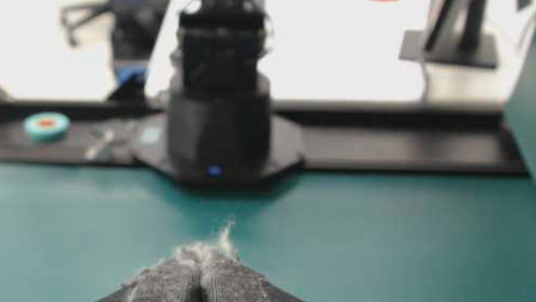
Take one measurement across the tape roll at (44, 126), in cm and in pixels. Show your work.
Actual span ≈ 5.5 cm
Edge pixels: (24, 127), (69, 127)
Apparent span = 69 − 24 = 45 px
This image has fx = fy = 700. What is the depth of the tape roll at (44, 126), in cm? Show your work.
Distance from the camera = focal length × actual span / apparent span = 700 × 5.5 / 45 = 85.6 cm
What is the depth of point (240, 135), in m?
0.769
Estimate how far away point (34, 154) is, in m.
0.820
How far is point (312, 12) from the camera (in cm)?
142.2
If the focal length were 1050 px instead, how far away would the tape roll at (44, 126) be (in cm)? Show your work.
Distance from the camera = focal length × actual span / apparent span = 1050 × 5.5 / 45 = 128.3 cm
